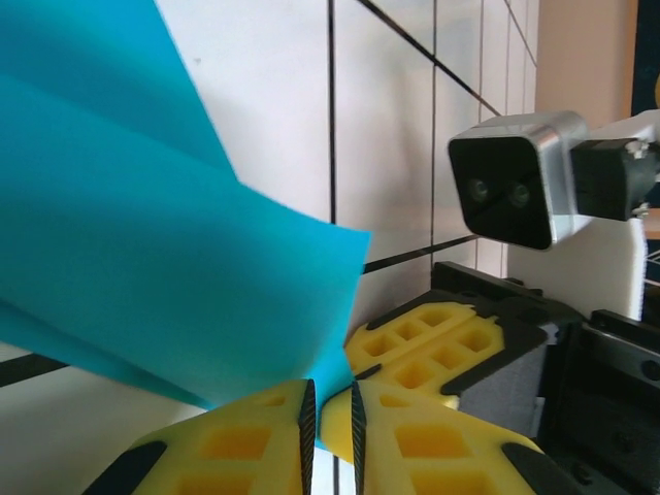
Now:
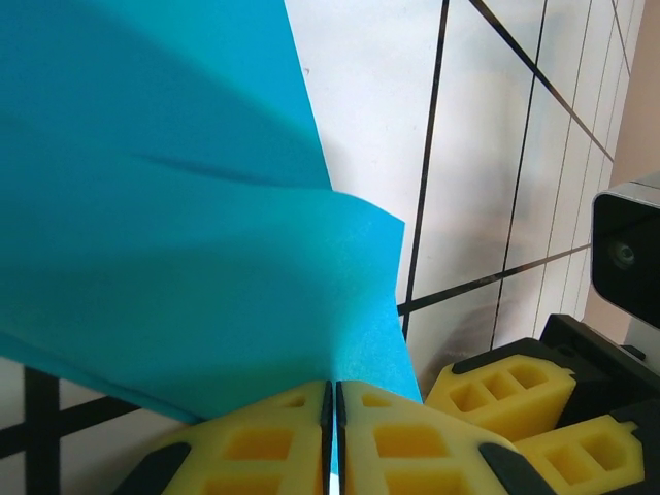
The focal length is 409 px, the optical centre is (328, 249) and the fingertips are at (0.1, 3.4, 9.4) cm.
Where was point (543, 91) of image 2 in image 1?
[447, 79]
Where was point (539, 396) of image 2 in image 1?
[446, 329]
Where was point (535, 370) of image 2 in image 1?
[441, 311]
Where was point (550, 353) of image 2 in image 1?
[454, 296]
